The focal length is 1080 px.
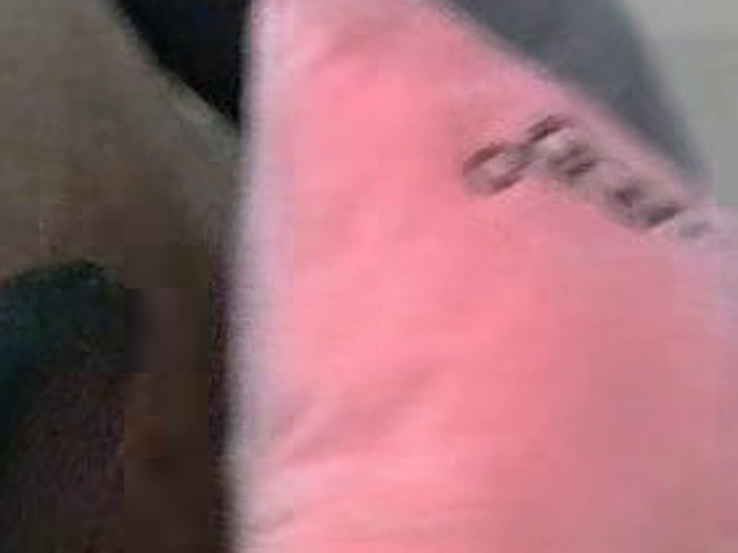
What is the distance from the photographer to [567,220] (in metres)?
0.210

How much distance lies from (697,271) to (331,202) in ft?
0.239

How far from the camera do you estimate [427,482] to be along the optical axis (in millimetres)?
168

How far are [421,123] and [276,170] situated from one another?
0.107 feet

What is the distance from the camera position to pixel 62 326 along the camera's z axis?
0.286ft

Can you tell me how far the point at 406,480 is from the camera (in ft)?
0.554

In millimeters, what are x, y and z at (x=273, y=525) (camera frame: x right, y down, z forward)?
(-15, 39, 170)

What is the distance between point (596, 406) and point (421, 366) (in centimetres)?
2.9

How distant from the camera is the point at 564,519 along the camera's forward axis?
16.2 cm

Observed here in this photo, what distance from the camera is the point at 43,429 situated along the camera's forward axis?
8.1 centimetres

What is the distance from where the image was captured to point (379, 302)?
186 millimetres

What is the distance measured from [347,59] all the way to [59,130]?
0.062m

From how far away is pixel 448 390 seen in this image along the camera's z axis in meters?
0.177

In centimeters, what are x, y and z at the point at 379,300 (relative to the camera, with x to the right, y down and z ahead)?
(0.2, 0.4, 18.6)

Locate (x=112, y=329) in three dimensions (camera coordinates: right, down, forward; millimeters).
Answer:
(-23, 5, 97)

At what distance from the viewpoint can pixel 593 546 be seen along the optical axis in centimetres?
15.9
